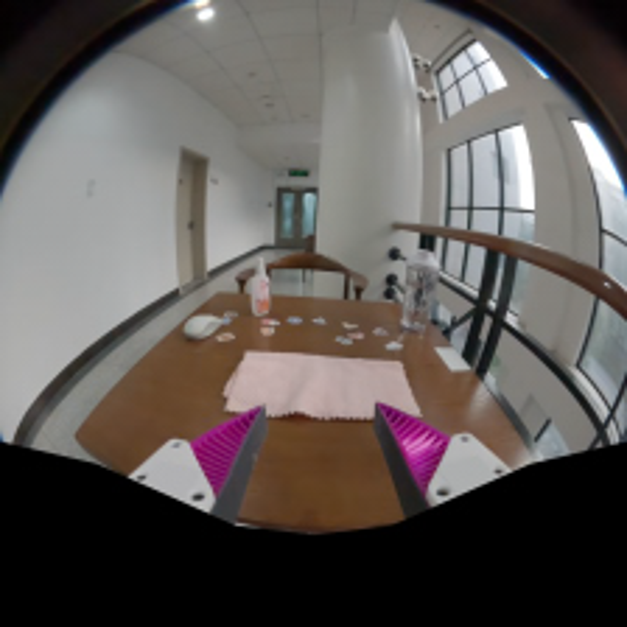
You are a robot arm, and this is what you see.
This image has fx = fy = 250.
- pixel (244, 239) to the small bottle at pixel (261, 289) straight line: 541.8 centimeters.
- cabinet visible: 0.
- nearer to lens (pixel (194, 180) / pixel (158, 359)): Pixel (158, 359).
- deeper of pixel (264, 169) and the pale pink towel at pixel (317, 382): Pixel (264, 169).
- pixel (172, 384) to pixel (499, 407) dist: 56.8 centimeters.
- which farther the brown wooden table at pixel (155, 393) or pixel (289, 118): Pixel (289, 118).
